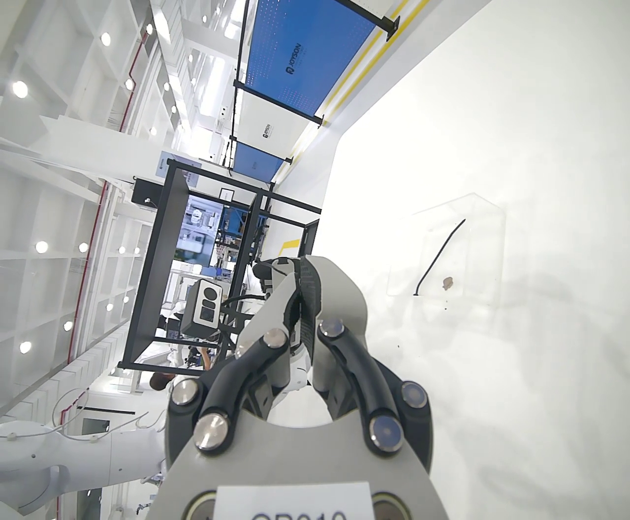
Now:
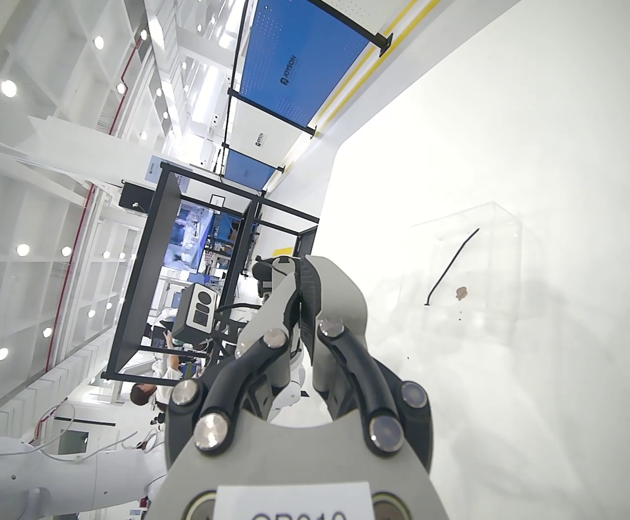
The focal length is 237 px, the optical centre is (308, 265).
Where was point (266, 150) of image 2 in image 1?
[274, 141]
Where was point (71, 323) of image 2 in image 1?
[90, 317]
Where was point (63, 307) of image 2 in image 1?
[82, 301]
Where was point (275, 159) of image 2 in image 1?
[283, 150]
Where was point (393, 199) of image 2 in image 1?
[388, 190]
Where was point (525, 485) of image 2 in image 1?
[501, 469]
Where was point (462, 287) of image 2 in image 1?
[449, 277]
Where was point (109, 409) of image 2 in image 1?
[128, 399]
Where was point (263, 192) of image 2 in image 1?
[271, 184]
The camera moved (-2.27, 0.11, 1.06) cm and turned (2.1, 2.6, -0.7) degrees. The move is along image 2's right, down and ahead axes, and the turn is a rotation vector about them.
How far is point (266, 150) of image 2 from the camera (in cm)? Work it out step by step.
Match in image 1: (274, 141)
Lens distortion: small
With the camera's turn undone = (274, 141) rotated by (-2.1, -2.6, 0.7) degrees = (265, 151)
Disparity in x = 265 − 266 = -1 px, too small to triangulate
Depth by eye ≈ 345.5 cm
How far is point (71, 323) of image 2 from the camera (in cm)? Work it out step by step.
Match in image 1: (90, 317)
Lens distortion: too large to triangulate
Depth by eye ≈ 396.9 cm
